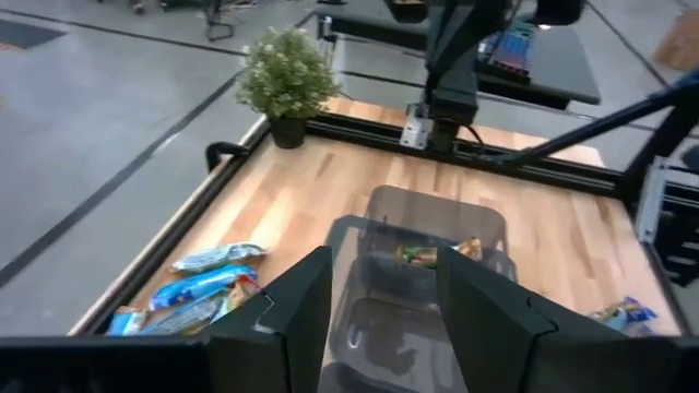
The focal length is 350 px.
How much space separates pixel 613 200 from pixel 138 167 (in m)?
2.074

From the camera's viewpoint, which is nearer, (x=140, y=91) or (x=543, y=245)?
(x=543, y=245)

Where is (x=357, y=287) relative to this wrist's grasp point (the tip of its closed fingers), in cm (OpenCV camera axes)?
(-0.3, 10.4, 38.6)

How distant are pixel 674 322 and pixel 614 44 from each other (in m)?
3.924

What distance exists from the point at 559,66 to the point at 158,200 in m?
1.747

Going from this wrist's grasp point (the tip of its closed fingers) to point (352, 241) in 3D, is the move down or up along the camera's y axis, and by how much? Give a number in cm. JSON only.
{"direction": "down", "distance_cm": 4.7}

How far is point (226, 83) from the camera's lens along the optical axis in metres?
2.644

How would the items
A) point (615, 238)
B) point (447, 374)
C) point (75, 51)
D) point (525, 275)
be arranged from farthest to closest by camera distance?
point (75, 51) > point (615, 238) > point (525, 275) > point (447, 374)

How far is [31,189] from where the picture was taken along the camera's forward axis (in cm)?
173.9

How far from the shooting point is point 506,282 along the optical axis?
3.09 inches

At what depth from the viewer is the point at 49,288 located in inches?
53.71

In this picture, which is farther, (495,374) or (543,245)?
(543,245)

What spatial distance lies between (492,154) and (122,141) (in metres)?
2.124

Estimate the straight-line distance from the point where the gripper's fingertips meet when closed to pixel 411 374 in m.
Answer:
0.363

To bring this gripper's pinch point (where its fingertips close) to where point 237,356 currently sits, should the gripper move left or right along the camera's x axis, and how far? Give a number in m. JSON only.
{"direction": "left", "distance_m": 0.023}

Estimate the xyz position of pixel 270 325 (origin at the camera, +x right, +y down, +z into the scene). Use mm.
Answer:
(-14, 21, 60)

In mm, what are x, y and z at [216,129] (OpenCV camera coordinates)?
(-847, -441, 2202)

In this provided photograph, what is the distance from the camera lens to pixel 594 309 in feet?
1.637

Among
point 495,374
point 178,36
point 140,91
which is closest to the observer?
point 495,374

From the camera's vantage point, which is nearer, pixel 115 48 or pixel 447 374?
pixel 447 374

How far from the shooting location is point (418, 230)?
586 mm

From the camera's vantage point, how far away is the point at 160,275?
0.487 m

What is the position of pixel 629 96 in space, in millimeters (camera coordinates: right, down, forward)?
(2080, -776, 2626)

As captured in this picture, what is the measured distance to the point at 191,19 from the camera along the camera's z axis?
3517 mm

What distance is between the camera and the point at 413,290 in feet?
1.549

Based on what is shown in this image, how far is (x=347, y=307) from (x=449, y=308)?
1.311 feet

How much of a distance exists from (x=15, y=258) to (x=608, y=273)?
2.016 meters
